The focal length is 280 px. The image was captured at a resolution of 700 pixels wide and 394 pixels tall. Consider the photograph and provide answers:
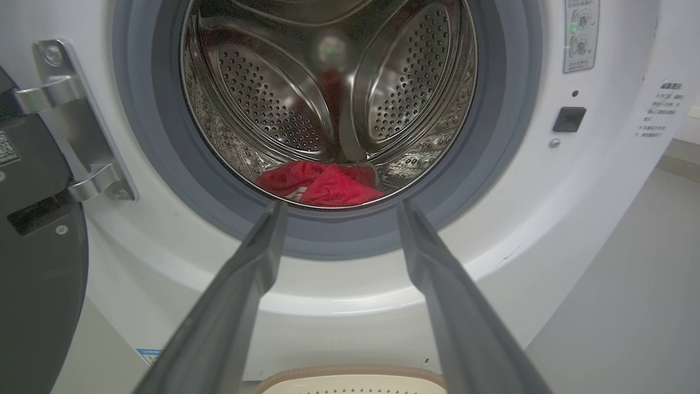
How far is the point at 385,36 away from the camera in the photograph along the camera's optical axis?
0.602 meters

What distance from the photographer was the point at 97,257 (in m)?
0.285

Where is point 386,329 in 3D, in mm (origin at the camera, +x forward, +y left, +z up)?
(378, -50, -179)

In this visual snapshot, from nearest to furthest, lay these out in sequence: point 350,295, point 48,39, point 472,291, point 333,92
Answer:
point 472,291
point 48,39
point 350,295
point 333,92

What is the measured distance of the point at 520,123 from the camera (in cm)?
23.3

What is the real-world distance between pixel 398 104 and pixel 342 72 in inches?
6.03

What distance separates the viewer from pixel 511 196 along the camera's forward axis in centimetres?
28.1

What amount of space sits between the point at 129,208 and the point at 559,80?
405 millimetres

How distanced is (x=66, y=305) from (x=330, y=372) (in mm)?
298

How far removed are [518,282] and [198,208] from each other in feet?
1.200

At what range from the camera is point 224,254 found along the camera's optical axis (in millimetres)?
315

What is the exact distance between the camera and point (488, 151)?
0.824 ft

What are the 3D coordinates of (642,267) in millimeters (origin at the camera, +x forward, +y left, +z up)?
(693, -764, -184)

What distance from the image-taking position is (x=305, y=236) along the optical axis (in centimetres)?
32.0

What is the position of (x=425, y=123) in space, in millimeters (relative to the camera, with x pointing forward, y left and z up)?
(622, -170, 166)

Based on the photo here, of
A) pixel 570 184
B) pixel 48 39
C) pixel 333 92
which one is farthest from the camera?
pixel 333 92

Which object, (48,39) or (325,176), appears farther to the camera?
(325,176)

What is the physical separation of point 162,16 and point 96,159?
14.1 centimetres

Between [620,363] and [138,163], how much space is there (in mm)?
834

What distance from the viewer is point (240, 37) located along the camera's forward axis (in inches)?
21.58

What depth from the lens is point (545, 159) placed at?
256mm

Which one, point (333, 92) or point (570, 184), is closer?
point (570, 184)

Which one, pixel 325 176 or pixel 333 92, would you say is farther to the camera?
pixel 333 92
